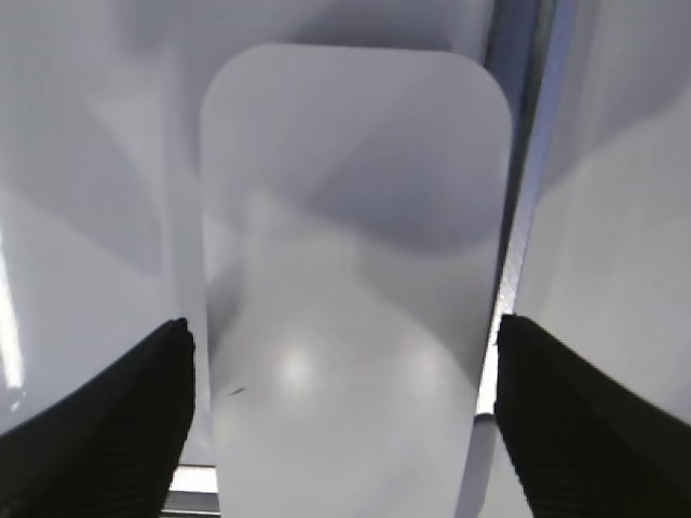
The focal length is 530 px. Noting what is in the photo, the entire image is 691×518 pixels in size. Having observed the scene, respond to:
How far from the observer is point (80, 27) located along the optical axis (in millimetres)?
132

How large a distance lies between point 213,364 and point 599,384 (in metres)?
0.077

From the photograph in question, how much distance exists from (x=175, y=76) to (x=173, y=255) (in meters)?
0.049

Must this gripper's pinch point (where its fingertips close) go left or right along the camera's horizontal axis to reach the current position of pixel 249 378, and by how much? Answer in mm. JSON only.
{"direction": "left", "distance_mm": 20}

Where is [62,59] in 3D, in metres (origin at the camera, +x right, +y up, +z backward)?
(-0.072, 0.045, -0.135)

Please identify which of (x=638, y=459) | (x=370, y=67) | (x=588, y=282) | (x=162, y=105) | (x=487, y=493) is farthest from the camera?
(x=487, y=493)

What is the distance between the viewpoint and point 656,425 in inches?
3.00

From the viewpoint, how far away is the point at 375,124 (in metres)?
0.100

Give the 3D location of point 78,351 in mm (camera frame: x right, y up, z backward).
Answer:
(-82, -34, -163)

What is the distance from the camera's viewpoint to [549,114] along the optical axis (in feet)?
0.439

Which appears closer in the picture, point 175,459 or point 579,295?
point 175,459

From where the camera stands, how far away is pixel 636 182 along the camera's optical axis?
0.148 metres

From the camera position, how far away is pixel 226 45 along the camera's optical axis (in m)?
0.133

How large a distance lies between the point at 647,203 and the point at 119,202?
0.483 feet

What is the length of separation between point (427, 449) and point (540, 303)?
6.1 cm

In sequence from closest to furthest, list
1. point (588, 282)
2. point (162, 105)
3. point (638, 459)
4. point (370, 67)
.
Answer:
point (638, 459), point (370, 67), point (162, 105), point (588, 282)

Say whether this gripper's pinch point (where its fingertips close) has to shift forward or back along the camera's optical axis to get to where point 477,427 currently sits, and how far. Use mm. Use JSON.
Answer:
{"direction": "forward", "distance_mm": 39}

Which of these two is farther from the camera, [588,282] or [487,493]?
[487,493]

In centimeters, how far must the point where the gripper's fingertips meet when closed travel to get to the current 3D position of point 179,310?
6.2

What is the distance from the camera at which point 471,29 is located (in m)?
0.129

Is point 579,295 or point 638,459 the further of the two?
point 579,295

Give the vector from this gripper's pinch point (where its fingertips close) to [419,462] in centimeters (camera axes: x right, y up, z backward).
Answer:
(1.8, -2.8, -0.7)

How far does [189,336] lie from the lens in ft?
0.381

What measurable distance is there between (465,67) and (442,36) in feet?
0.121

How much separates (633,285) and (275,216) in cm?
11.5

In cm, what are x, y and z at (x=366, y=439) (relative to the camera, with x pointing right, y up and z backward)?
(0.4, -4.7, -12.5)

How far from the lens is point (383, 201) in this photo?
10.4 cm
